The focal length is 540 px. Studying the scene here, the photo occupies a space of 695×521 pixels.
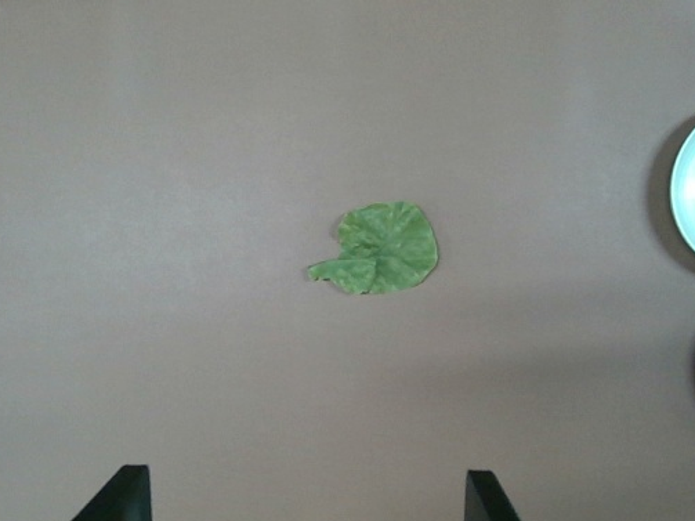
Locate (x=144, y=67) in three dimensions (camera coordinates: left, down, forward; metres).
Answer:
(0.236, -0.224, 0.630)

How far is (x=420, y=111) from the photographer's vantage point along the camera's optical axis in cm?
62.4

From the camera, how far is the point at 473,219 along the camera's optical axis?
620 millimetres

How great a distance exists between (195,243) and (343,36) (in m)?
0.293

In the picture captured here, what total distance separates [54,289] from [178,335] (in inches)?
6.22

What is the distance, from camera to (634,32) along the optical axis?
0.622 meters

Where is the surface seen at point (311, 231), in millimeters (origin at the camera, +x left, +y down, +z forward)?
(42, -33, 623)

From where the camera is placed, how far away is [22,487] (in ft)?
2.037

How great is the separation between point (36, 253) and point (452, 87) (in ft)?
1.714

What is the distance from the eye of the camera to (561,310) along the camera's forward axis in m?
0.616

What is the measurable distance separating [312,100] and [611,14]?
352 mm

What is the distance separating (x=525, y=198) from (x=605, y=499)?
1.195ft

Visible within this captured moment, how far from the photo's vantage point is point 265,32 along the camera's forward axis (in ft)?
2.063

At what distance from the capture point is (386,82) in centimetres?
62.5

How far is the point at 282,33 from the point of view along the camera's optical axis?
62.8 centimetres

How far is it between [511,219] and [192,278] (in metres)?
0.375

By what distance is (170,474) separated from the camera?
2.029 feet

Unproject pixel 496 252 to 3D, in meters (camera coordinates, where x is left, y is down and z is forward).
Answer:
(-0.171, -0.009, 0.619)
